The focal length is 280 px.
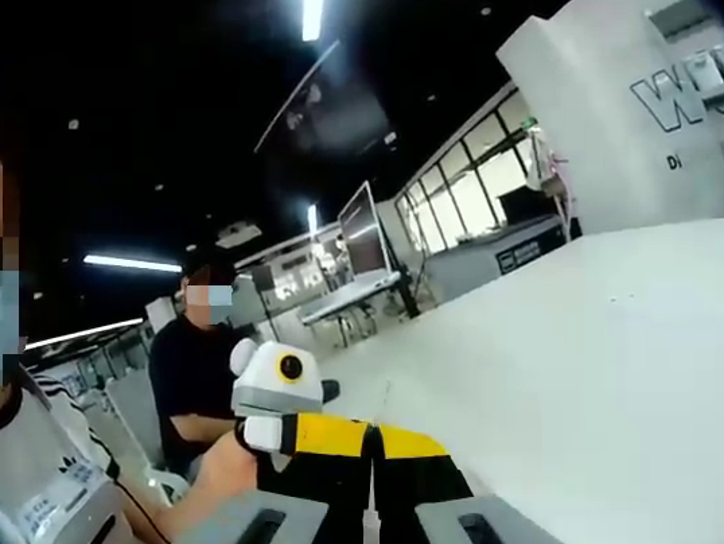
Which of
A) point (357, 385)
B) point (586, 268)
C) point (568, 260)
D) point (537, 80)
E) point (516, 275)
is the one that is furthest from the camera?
point (537, 80)

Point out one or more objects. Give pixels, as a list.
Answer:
- white bench [618, 362]

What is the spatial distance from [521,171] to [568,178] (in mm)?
1351

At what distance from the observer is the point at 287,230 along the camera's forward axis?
5390 mm

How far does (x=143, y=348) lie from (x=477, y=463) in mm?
6077

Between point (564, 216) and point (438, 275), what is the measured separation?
1565mm

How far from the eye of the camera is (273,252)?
5266 mm

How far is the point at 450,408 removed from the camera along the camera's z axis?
0.962 ft

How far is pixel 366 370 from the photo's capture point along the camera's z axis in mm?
525

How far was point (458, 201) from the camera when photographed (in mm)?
4952

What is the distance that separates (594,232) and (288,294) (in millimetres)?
4827

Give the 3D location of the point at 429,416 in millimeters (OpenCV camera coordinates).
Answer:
(79, 166, 293)

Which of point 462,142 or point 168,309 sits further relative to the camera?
point 168,309

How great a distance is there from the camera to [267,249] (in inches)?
207.27

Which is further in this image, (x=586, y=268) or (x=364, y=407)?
(x=586, y=268)

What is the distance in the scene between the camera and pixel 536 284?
611 mm

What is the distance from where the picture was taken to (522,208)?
3.11 m

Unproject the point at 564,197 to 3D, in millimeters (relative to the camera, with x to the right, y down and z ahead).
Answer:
(1938, -766, 2189)
